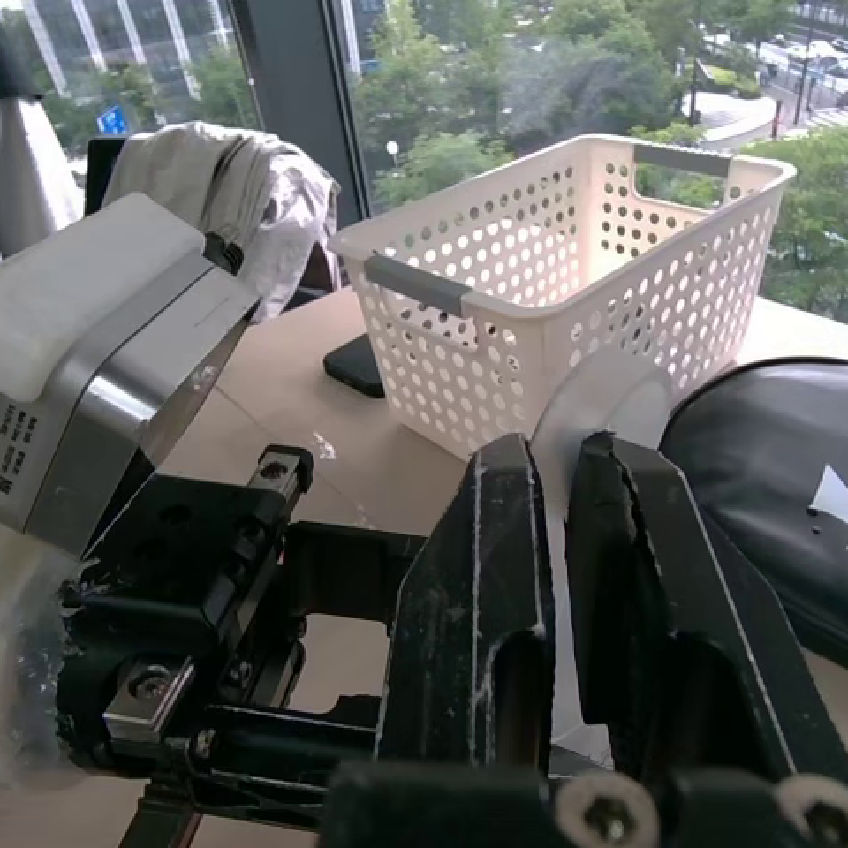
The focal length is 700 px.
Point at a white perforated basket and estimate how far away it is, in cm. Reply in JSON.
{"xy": [530, 265], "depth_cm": 48.4}
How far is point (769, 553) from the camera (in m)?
0.320
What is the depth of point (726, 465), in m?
0.368
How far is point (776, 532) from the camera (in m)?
0.327
